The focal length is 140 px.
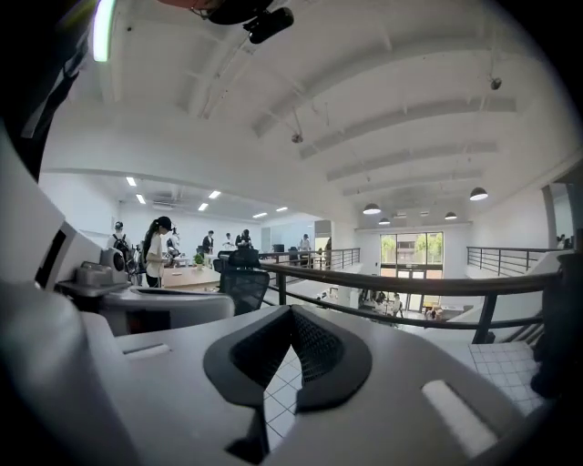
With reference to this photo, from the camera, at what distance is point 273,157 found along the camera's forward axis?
306.8 cm

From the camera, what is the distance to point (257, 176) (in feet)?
9.089

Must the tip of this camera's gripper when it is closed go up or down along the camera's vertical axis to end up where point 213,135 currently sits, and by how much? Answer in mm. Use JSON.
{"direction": "up", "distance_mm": 1902}

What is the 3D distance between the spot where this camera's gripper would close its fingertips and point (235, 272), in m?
1.268

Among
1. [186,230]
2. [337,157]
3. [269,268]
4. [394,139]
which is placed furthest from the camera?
[186,230]

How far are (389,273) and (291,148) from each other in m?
6.450

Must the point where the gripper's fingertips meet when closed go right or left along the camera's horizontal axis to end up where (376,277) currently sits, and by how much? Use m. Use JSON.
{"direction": "right", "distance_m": 0.469}

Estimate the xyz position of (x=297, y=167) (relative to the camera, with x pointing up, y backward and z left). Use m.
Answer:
(1.955, -3.681, -0.163)

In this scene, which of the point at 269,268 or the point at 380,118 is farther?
the point at 380,118

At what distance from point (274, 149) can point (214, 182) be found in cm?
179.8

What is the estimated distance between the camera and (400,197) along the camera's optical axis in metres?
4.659

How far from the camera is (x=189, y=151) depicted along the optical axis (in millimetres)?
1738

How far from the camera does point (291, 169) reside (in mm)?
3536

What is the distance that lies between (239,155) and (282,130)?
1089 millimetres

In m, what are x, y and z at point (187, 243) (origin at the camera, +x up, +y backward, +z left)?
(-0.382, -5.412, 4.803)

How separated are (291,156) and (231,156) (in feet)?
5.564

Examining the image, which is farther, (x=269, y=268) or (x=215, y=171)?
(x=215, y=171)

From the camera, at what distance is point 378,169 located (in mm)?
3620

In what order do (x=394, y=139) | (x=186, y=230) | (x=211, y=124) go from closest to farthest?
(x=211, y=124) < (x=394, y=139) < (x=186, y=230)

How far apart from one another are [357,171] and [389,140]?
1384 millimetres

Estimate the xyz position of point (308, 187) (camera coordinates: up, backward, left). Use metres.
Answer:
(1.451, -4.058, -0.510)

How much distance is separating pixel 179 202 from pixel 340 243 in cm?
730.7

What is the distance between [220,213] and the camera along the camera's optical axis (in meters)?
6.102

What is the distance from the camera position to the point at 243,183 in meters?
2.530

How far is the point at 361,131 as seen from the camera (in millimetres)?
2405

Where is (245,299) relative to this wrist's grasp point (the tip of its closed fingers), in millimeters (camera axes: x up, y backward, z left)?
(-504, -975, 390)

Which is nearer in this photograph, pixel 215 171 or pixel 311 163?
pixel 215 171
